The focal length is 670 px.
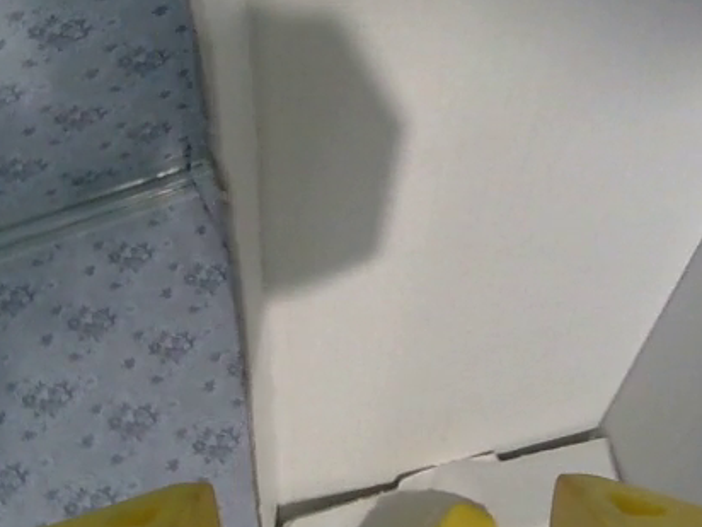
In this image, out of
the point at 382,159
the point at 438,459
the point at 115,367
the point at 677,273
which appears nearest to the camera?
the point at 382,159

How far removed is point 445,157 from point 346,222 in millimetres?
25

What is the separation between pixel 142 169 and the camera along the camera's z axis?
30.13 inches

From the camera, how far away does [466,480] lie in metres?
0.24

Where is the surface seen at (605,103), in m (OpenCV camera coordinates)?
(0.057, -0.036, 0.146)

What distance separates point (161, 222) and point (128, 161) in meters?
0.08

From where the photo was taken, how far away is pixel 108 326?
0.72 meters

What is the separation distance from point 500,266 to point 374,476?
0.10 m

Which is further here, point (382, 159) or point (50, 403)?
point (50, 403)

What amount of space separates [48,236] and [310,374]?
656mm

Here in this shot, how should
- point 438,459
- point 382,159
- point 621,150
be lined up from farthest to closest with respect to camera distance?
point 438,459
point 621,150
point 382,159

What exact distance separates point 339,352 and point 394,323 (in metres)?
0.02

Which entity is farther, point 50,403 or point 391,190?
point 50,403

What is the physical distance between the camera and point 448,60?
0.12 metres

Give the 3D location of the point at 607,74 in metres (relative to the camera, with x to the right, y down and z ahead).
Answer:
(0.055, -0.041, 0.141)

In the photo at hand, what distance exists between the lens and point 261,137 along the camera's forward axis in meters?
0.12

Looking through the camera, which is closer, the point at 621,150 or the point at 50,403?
the point at 621,150

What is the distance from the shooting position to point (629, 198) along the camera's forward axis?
0.561 ft

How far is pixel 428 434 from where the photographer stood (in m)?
0.22

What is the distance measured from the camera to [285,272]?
146 mm

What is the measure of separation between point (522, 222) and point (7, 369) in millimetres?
660

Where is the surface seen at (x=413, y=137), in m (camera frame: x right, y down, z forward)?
(0.013, -0.026, 0.135)

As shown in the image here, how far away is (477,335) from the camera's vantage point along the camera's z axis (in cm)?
18.9
